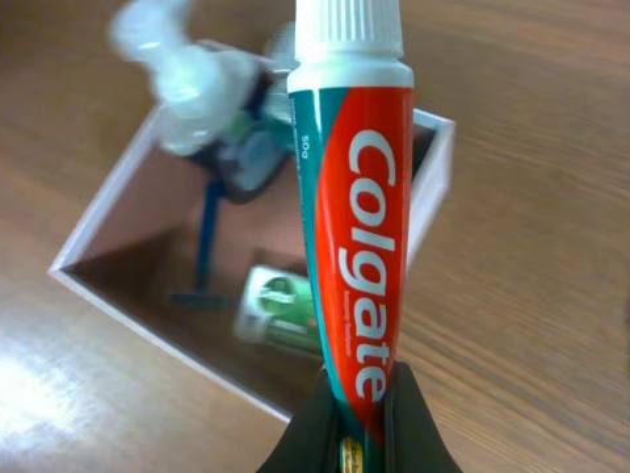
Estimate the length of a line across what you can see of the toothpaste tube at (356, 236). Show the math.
Real size ~ 1.8 cm
Endpoints: (305, 236), (406, 236)
Size in pixels = 406 - 305 = 101 px
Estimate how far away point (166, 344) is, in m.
0.243
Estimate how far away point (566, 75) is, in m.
0.346
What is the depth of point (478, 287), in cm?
30.9
